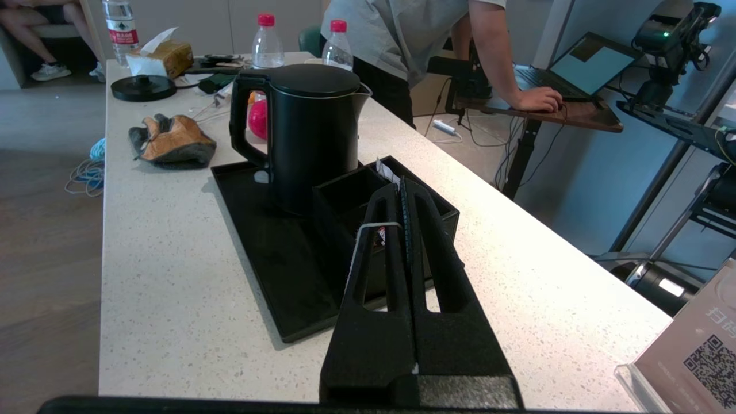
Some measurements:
- Depth reading at pixel (442, 367) (meters)? Digits only.
= 0.069
- Depth reading at pixel (716, 312) (meters)? Digits only.
= 0.308
- Depth reading at pixel (39, 319) (meters)? Digits only.
= 1.362
- Depth reading at pixel (156, 319) (meters)? Digits only.
= 0.397
- Depth reading at pixel (566, 146) (meters)? Digits only.
= 1.624
- Depth reading at pixel (288, 155) (meters)? Digits only.
= 0.505
